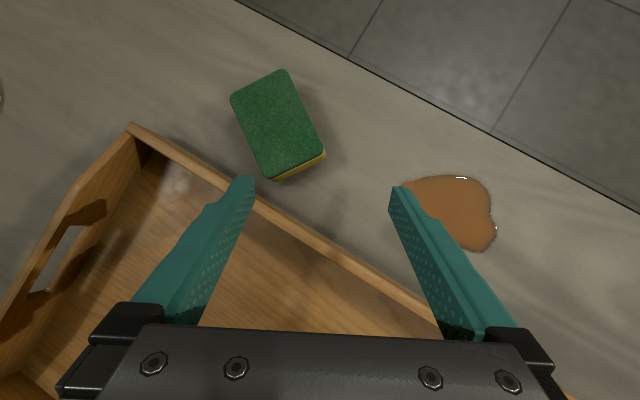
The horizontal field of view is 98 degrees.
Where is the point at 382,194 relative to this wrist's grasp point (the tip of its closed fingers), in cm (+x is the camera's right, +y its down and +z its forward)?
(6.2, -0.2, 11.8)

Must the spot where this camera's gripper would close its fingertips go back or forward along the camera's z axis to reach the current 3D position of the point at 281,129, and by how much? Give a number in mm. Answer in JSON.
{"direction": "forward", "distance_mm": 100}

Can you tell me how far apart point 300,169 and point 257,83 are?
9.3 centimetres

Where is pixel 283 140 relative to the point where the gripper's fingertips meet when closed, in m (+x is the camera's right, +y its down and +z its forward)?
(-0.037, -0.053, 0.099)

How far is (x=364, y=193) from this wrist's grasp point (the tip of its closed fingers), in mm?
128

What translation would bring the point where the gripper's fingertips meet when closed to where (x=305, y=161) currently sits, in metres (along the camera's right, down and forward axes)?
(-0.016, -0.033, 0.097)

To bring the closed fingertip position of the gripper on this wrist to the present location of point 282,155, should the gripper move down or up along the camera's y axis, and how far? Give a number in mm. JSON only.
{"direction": "up", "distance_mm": 39}

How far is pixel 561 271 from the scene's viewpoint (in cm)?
26.5

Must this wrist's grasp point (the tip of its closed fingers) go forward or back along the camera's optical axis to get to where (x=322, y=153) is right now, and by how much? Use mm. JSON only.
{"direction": "forward", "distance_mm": 104}

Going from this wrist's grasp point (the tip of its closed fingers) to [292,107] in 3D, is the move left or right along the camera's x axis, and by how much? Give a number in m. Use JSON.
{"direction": "left", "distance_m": 0.028}

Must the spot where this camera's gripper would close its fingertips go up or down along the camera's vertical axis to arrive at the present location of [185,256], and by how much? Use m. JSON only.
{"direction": "down", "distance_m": 0.023}

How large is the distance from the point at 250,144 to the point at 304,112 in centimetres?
6.0

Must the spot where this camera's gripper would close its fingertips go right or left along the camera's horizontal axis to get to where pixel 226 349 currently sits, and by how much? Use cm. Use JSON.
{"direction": "left", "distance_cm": 2.0}

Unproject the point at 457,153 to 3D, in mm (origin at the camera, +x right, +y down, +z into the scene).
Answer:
(139, -47, 281)

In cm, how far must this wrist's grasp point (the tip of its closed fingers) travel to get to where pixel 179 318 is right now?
10.7

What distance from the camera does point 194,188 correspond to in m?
0.297

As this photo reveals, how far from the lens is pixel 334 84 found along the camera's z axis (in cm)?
29.9

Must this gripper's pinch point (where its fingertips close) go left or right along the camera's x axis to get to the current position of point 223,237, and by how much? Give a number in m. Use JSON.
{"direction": "left", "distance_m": 0.040}

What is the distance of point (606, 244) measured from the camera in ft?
0.862

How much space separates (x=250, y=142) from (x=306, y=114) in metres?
0.060
